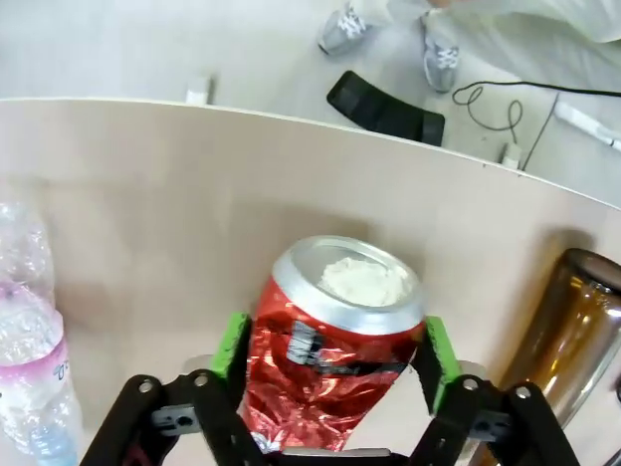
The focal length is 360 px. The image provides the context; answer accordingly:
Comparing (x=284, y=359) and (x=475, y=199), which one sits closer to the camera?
(x=284, y=359)

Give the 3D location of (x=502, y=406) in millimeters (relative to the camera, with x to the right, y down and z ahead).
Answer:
(56, 50, 87)

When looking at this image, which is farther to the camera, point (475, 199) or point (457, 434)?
point (475, 199)

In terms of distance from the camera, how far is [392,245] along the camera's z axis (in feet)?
0.54

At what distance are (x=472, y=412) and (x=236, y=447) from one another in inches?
2.39

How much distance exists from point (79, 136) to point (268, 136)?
7.7cm

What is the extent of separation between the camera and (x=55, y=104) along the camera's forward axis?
0.11 metres

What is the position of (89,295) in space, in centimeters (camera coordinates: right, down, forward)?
(-10.2, 2.8, 14.3)

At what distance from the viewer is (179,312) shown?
15.4cm

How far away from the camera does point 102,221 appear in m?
0.13

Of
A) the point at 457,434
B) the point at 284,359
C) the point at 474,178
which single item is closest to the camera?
the point at 457,434

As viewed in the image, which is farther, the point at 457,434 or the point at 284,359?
the point at 284,359

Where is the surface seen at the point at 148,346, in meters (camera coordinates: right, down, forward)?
(-0.079, 0.055, 0.159)

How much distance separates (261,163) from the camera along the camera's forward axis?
138 millimetres

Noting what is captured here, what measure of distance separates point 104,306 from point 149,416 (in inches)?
3.29

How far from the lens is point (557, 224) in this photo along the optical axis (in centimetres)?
18.5

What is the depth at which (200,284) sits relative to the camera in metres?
0.15

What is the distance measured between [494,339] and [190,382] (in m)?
0.19

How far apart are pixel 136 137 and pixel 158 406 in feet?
0.32

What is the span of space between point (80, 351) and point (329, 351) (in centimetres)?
13.2

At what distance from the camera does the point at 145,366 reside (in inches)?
6.49

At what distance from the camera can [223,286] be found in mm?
156

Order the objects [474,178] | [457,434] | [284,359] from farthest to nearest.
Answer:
[474,178], [284,359], [457,434]
